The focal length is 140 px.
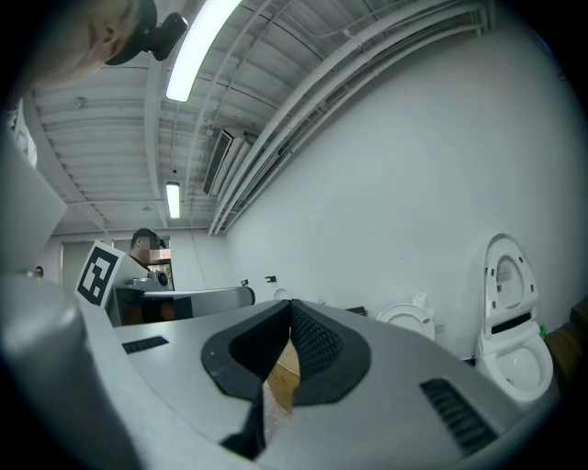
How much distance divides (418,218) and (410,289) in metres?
0.524

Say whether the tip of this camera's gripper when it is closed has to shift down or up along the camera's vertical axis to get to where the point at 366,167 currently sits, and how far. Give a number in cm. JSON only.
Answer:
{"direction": "up", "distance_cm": 60.0}

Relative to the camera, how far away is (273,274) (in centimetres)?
206.9

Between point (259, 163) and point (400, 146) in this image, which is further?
point (259, 163)

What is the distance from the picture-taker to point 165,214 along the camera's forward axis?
8.054 ft

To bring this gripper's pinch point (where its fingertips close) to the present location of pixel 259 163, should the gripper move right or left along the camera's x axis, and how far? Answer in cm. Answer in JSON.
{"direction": "left", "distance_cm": 43.6}

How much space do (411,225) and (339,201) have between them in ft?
2.076

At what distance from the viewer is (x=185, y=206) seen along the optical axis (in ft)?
8.331

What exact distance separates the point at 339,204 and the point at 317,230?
0.362 meters

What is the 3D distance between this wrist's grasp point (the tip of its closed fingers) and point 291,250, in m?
1.644

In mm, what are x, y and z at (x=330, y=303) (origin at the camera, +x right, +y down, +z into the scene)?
(375, 740, 1337)

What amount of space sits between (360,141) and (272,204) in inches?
54.69

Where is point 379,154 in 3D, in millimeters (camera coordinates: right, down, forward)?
(686, -628, 926)

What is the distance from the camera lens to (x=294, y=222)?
5.523 ft

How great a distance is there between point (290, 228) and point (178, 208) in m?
2.080

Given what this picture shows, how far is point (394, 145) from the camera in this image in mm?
832

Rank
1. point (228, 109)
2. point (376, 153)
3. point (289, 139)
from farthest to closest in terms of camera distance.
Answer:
point (289, 139), point (228, 109), point (376, 153)

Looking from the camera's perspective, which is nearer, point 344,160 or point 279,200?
point 344,160

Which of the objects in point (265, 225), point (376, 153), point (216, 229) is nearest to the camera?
point (376, 153)

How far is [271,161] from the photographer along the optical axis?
69.65 inches

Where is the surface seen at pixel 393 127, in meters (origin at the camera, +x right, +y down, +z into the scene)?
(0.791, -0.843, 0.805)

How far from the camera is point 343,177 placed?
118.9 cm

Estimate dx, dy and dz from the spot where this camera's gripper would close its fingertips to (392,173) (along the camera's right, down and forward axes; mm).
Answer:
(751, -499, 770)

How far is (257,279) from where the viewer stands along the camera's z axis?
2450mm

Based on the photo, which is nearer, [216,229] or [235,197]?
[235,197]

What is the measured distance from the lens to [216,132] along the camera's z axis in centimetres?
135.2

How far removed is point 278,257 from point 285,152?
1419mm
